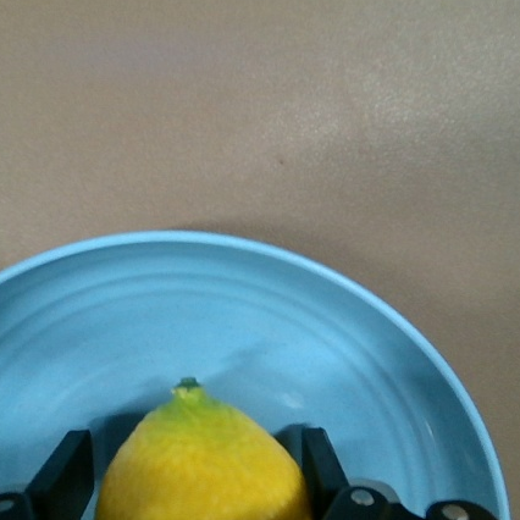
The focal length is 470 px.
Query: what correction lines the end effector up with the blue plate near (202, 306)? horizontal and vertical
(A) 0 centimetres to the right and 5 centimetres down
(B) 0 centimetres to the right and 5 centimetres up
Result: (B)
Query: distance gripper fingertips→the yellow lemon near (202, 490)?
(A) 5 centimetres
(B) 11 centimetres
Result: (A)
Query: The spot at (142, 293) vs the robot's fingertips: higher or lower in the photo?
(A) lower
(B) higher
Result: (B)
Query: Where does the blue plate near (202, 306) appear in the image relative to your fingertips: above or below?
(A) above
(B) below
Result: (A)
